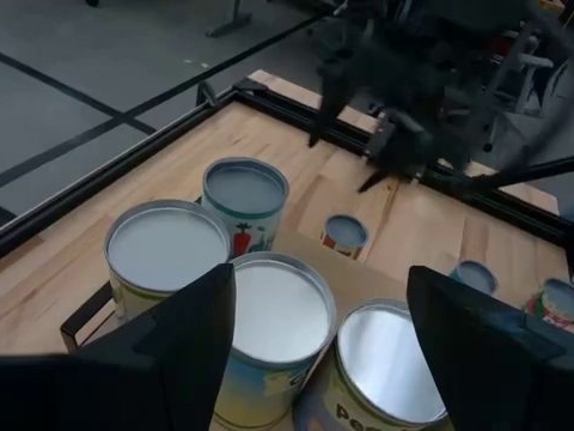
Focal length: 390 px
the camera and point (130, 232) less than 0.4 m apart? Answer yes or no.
Yes.
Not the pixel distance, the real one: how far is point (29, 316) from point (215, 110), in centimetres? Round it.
The estimated distance from point (215, 110) to point (29, 316) is 52 cm.
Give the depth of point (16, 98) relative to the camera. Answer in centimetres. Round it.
The z-distance from the camera to point (16, 98) is 221 cm.
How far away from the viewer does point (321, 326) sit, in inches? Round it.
Point (321, 326) sits 7 in from the camera.
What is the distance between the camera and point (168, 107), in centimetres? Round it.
In this image, the depth of point (168, 107) is roughly 247 cm.
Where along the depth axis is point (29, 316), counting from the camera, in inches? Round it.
From the viewpoint of this photo, point (29, 316) is 17 in away.
